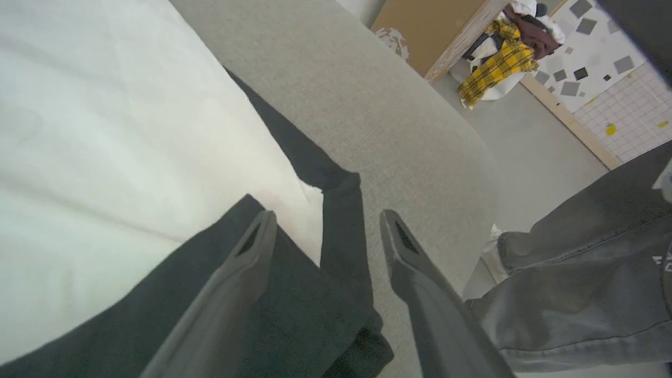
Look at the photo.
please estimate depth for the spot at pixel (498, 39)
Around 1079mm.

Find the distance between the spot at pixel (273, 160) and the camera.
195mm, roughly.

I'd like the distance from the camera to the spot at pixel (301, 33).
About 329mm.

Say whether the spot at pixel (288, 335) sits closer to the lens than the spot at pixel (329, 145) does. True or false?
True.

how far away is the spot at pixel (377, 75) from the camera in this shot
350mm, roughly.

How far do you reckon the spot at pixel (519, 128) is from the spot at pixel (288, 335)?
1675mm

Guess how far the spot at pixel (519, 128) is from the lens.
Depth: 1415mm.

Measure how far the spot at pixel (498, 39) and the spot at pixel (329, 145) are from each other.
My estimate is 1233mm.

